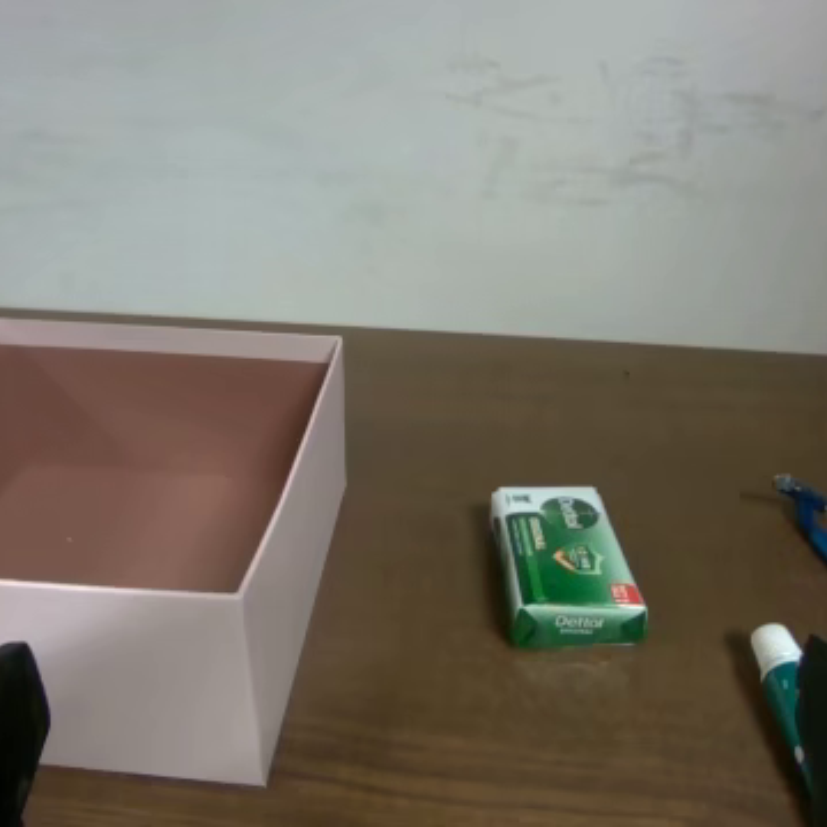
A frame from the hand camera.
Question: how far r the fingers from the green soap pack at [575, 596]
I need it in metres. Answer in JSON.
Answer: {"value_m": 0.236}

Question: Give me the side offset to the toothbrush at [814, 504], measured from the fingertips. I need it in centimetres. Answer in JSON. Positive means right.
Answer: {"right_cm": 22.4}

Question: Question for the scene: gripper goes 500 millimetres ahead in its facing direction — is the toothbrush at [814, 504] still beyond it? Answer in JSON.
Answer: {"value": false}

